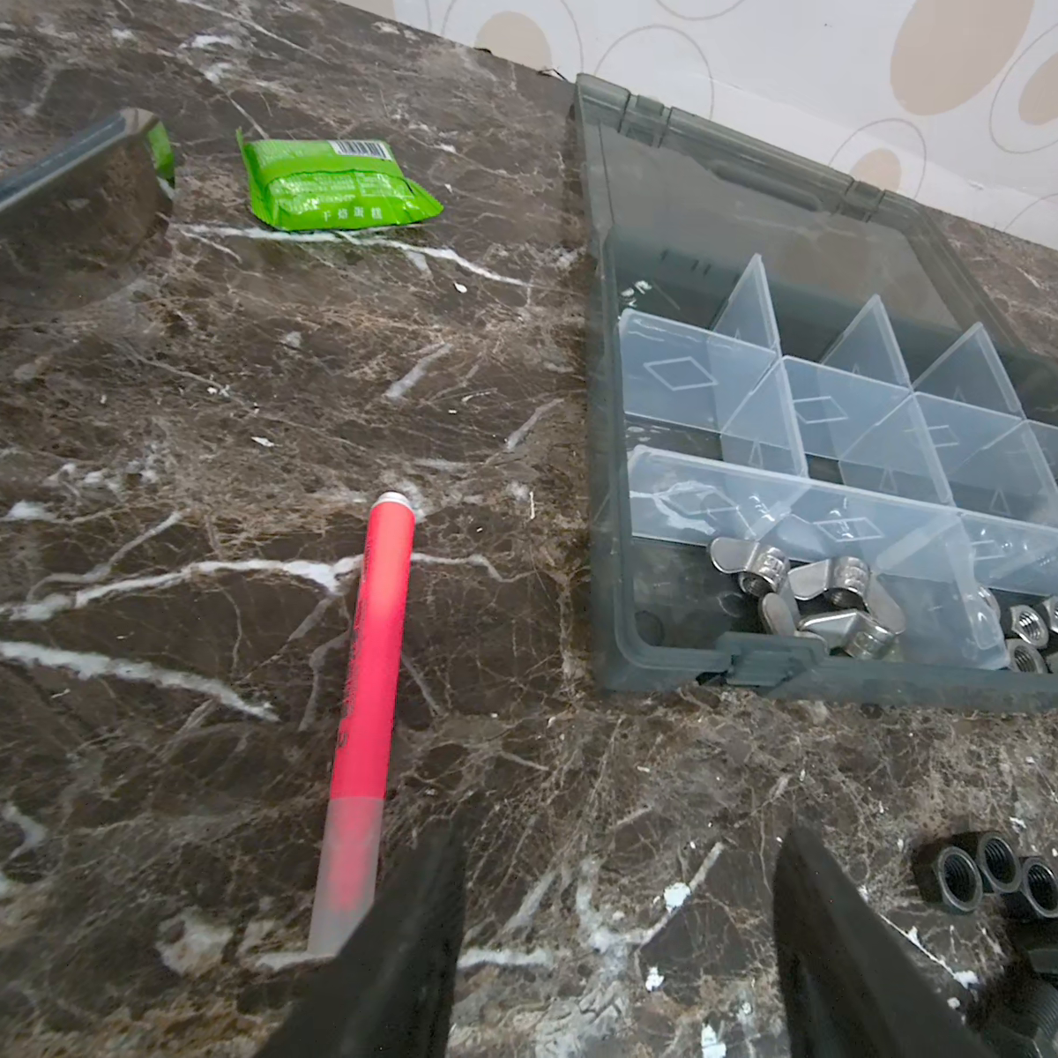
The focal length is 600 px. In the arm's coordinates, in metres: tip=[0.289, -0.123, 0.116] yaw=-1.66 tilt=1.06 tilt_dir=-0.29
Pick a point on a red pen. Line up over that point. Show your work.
Red pen: at (369, 706)
Spot straight below the gripper: (492, 900)
Error right in the picture ≈ -0.044 m
Error up in the picture ≈ 0.047 m
Picture right, in the arm's axes = (cos(yaw), sin(yaw)) = (cos(-1.66), sin(-1.66)) = (-0.089, -0.996)
Picture up, in the arm's axes = (-sin(yaw), cos(yaw)) = (0.996, -0.089)
Move = error right × picture right + error up × picture up = -0.044 × (-0.089, -0.996) + 0.047 × (0.996, -0.089) = (0.051, 0.040) m
Goal = tip + move = (0.289, -0.123) + (0.051, 0.040) = (0.340, -0.083) m
Length of the move = √(0.051² + 0.040²) = 0.065 m
Lined up to begin with (within 0.02 m)? 0.065 ≥ 0.02, so no
